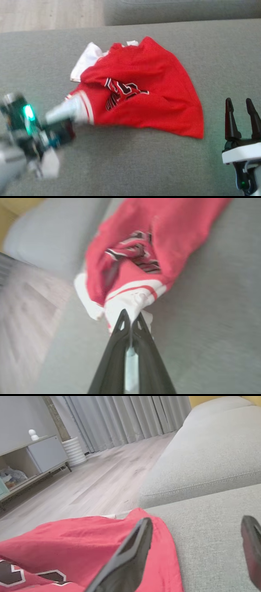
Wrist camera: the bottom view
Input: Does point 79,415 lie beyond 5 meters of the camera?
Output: No.
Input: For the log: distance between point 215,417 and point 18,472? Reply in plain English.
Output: A straight line from point 215,417 to point 18,472 would be 2.27 meters long.
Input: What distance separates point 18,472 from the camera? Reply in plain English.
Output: The camera's distance to point 18,472 comes out to 2.77 meters.
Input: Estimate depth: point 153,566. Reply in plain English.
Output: The distance from the camera to point 153,566 is 0.24 meters.
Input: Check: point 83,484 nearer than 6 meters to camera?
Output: Yes.
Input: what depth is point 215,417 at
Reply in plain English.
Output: The distance from the camera to point 215,417 is 1.18 meters.
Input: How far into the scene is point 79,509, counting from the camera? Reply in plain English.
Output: Looking through the camera, point 79,509 is about 1.79 meters away.
